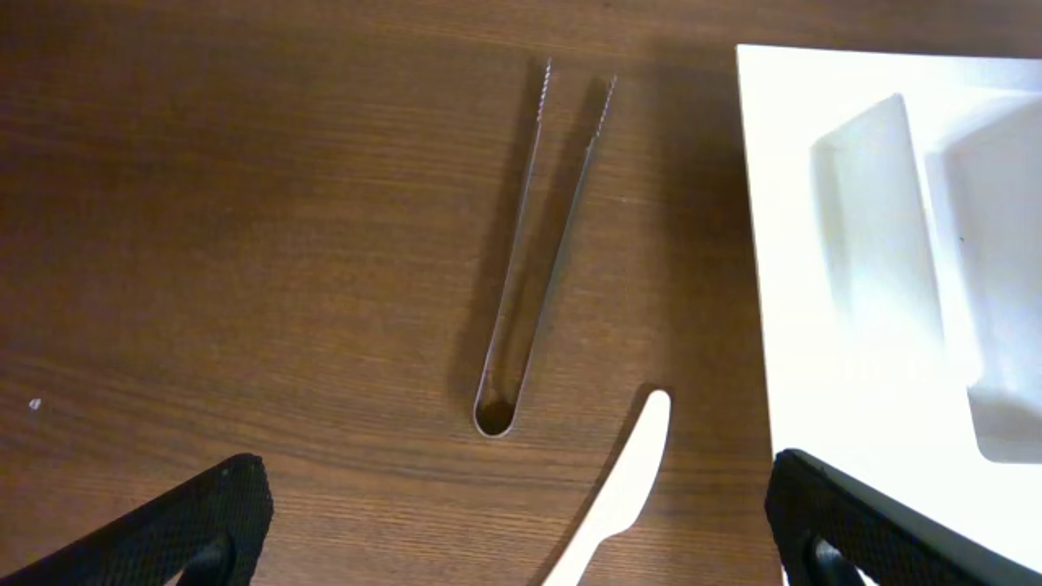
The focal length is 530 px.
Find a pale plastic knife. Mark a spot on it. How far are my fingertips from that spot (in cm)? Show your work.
Where the fingertips would meet: pixel (517, 481), depth ≈ 9.5 cm
Pale plastic knife: pixel (624, 494), depth ≈ 27.3 cm
Forward = object depth - fingertip depth = 27.3 - 9.5 = 17.8 cm
Right of the fingertips ≈ 5.3 cm
Down from the fingertips ≈ 7.0 cm
Straight-line distance = √(forward² + right² + down²) = √(17.8² + 5.3² + 7.0²) = 19.8 cm
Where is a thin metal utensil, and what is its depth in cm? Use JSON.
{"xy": [494, 415], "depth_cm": 28.3}
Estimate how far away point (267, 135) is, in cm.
32.1
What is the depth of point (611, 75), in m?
0.341
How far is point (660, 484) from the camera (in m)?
0.277
